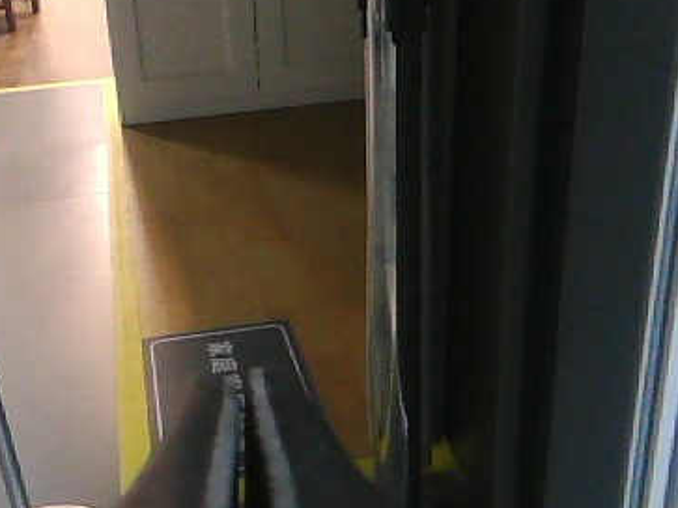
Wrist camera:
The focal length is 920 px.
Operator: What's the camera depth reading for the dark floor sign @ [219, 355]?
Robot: around 1.77m
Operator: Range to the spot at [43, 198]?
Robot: around 2.47m
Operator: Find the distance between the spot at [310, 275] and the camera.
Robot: around 2.06m
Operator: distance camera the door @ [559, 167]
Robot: around 0.40m
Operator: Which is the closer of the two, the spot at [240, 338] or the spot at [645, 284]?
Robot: the spot at [645, 284]
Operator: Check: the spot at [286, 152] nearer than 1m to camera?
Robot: no
